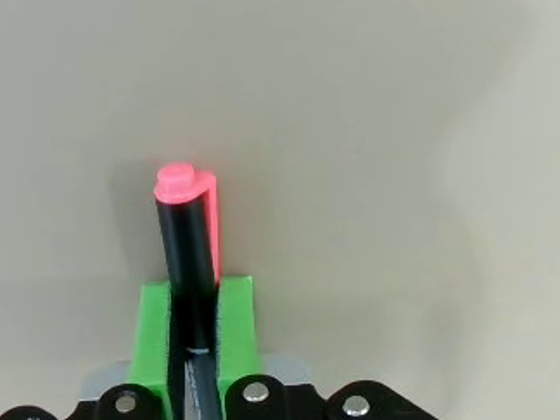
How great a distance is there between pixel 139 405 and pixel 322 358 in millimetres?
79

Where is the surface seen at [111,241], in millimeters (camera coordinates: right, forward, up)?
(-41, 150, -8)

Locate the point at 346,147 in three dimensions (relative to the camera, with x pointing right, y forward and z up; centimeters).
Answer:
(1.5, 14.3, 1.4)

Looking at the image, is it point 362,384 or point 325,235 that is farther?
point 325,235

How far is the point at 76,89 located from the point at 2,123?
20 millimetres

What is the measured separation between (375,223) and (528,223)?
0.139ft

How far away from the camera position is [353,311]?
16.6cm

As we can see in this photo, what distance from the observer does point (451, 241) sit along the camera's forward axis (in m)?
0.158

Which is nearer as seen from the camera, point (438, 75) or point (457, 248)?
point (438, 75)

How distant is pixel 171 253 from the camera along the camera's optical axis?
140mm

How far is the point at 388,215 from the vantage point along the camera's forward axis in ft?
0.499

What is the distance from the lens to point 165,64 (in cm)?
13.0

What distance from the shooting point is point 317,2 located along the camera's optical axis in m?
0.126

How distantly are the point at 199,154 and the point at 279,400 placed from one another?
61 mm

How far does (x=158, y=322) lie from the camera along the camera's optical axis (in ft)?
0.441

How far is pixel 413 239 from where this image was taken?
0.513ft

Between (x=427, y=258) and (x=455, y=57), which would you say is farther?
(x=427, y=258)

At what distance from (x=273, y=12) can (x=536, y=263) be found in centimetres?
9.9

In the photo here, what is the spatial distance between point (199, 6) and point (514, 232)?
0.098 m

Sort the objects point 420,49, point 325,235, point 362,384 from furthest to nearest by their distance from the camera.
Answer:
point 325,235, point 420,49, point 362,384

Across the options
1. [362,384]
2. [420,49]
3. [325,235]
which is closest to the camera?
[362,384]

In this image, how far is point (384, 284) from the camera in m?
0.163

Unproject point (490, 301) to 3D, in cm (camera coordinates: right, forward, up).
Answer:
(5.9, 16.9, -2.6)
